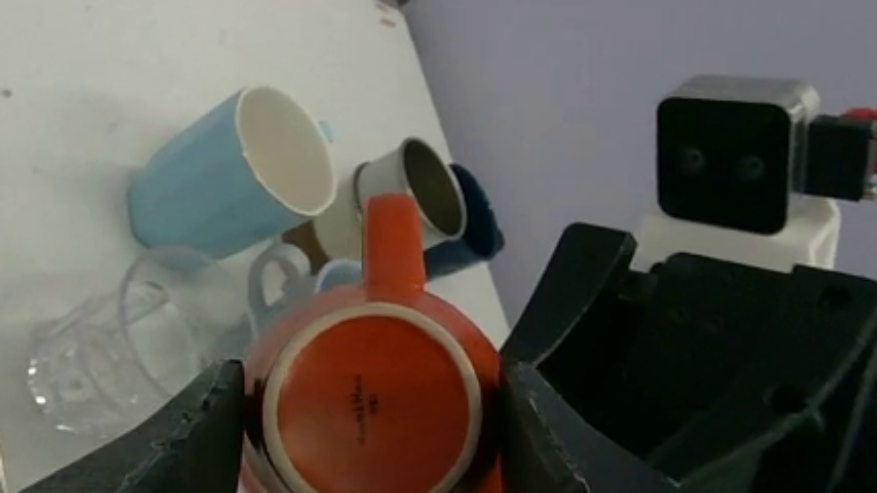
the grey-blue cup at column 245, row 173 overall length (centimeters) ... 13
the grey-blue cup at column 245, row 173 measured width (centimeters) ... 8
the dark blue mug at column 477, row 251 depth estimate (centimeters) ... 71
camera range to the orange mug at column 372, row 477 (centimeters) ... 13
